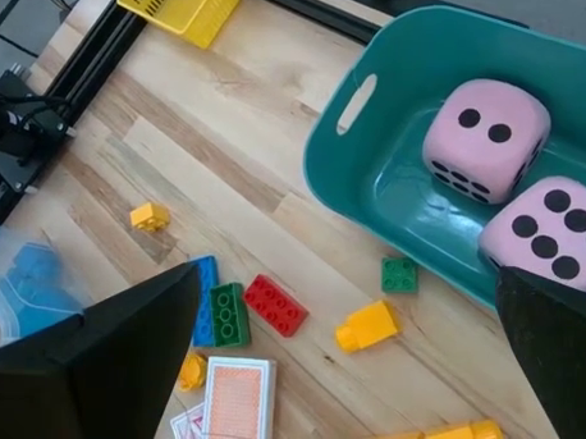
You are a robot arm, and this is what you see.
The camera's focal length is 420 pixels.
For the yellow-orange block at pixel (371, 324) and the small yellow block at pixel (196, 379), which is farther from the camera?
The small yellow block
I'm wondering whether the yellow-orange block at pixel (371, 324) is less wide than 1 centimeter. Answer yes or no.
No
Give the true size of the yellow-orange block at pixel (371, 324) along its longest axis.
5.8 centimeters
